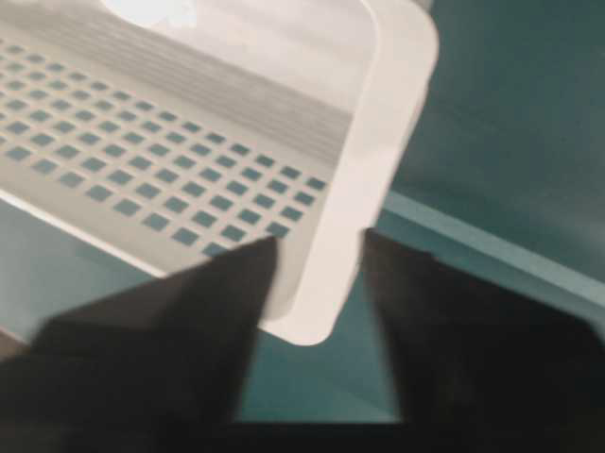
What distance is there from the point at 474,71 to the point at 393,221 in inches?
3.62

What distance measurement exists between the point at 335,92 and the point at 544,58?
0.10 meters

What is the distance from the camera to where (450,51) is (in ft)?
0.95

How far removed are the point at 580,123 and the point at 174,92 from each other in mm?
216

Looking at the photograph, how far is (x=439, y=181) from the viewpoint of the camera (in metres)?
0.32

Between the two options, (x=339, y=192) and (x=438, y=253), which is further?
(x=438, y=253)

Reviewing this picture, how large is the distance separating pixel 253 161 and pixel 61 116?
100mm

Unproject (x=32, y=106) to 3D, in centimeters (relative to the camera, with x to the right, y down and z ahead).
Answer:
(-13.3, -6.5, 30.2)

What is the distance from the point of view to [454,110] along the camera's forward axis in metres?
0.30

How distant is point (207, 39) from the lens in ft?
1.07

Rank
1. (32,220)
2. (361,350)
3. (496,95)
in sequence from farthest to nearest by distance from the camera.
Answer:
(32,220) → (361,350) → (496,95)

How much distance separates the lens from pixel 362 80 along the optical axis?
1.007 feet

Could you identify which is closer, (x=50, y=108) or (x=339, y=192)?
(x=339, y=192)

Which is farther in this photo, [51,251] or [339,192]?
[51,251]

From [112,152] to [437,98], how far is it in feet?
0.53

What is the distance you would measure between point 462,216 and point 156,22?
0.20 metres

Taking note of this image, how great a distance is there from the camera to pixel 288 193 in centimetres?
30.6

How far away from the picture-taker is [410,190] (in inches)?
12.81

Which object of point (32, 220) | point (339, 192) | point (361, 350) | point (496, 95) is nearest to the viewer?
point (339, 192)

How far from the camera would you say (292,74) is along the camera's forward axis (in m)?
0.32

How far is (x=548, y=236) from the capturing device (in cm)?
30.8

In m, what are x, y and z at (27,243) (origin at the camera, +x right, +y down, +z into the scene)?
(-0.215, 0.007, 0.478)

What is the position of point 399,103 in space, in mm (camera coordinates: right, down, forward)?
(31, -39, 179)
